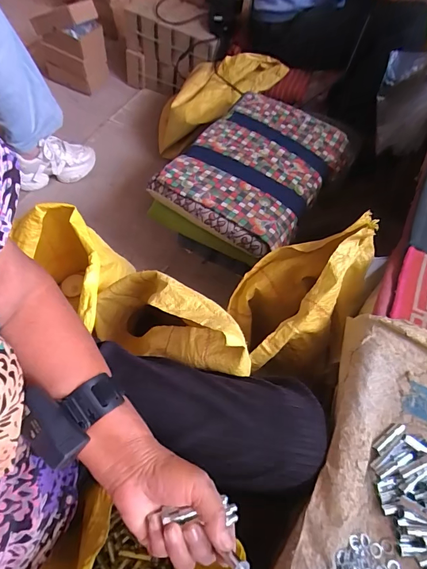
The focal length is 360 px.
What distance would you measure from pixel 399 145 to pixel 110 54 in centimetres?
134.4

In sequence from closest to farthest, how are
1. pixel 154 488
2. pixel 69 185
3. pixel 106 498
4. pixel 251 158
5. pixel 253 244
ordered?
pixel 154 488 → pixel 106 498 → pixel 253 244 → pixel 251 158 → pixel 69 185

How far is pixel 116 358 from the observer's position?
0.450m

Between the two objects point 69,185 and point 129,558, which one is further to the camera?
point 69,185

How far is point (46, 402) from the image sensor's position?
31.6 centimetres

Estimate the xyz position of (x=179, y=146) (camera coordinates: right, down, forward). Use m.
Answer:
(-0.107, -0.438, 1.157)

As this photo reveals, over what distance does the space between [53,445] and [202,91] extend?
1008 millimetres

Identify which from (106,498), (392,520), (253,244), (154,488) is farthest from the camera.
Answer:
(253,244)

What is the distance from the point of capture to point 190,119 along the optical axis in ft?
3.590

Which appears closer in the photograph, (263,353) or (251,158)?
(263,353)

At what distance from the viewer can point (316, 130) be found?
89.1 cm

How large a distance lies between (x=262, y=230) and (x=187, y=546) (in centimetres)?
54.0

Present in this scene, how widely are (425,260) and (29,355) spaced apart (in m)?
0.510

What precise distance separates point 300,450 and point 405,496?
0.106m

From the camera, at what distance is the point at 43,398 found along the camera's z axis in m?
0.318

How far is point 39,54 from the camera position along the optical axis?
137.1cm

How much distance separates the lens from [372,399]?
401 mm

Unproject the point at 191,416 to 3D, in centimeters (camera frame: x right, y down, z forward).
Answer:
(-2.3, 14.1, 38.8)

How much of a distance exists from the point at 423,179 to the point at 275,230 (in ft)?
0.866

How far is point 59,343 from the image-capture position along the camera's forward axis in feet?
1.145

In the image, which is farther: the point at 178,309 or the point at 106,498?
the point at 178,309

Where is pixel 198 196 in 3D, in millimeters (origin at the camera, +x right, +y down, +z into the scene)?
(-30, -180, 742)

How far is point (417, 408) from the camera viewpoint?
409 millimetres
